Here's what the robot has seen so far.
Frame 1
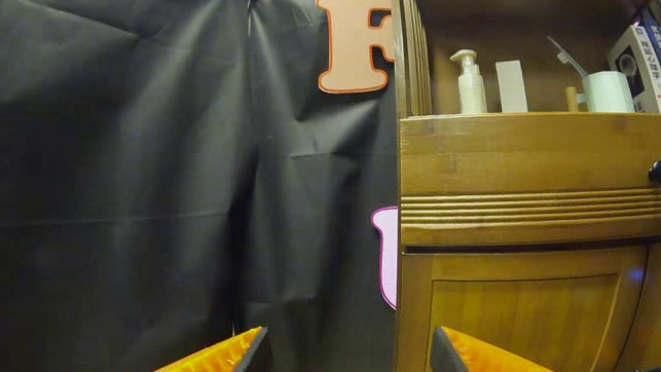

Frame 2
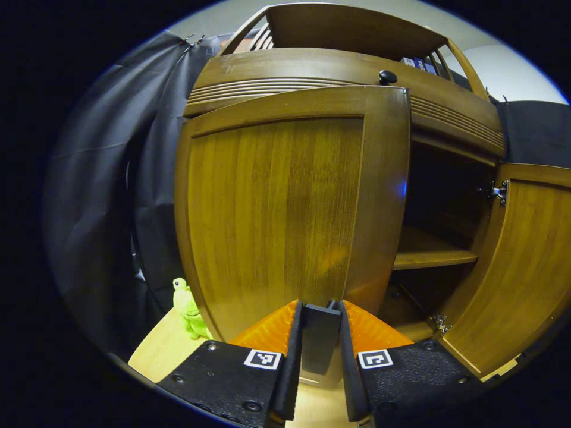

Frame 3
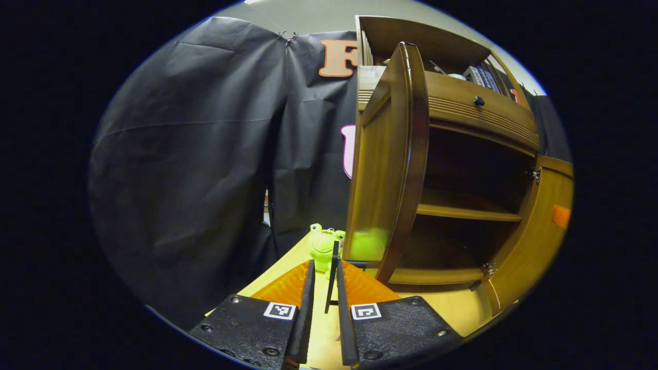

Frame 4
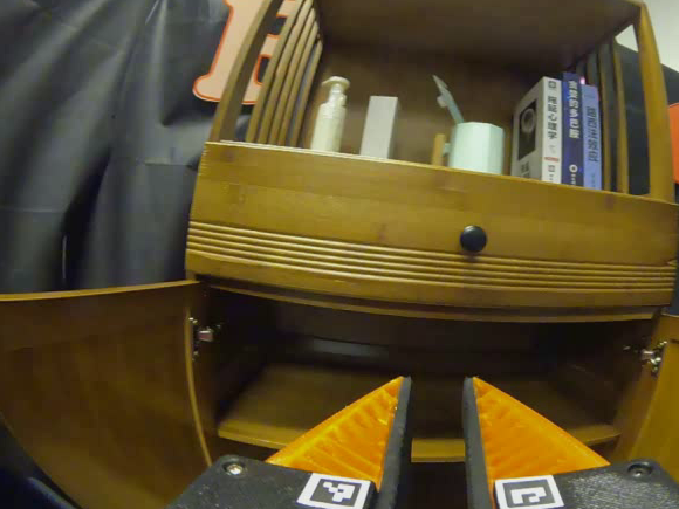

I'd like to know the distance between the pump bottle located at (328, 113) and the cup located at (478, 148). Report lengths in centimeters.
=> 25.7 centimeters
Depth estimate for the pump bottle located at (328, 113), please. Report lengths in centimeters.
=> 57.3 centimeters
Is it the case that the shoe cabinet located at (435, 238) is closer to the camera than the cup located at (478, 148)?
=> yep
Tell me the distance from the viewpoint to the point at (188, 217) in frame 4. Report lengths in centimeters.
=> 73.1 centimeters
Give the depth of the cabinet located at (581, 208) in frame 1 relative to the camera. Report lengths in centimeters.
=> 24.5 centimeters
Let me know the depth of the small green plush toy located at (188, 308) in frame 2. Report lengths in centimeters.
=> 37.8 centimeters
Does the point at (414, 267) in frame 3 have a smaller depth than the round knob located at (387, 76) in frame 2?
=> nope
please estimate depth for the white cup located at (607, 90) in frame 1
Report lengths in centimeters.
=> 33.8 centimeters
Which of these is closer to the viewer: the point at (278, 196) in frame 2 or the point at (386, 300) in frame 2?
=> the point at (278, 196) in frame 2
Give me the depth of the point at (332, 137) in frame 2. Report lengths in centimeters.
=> 12.2 centimeters
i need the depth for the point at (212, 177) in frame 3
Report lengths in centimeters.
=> 39.9 centimeters
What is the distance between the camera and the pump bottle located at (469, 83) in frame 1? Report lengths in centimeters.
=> 51.3 centimeters
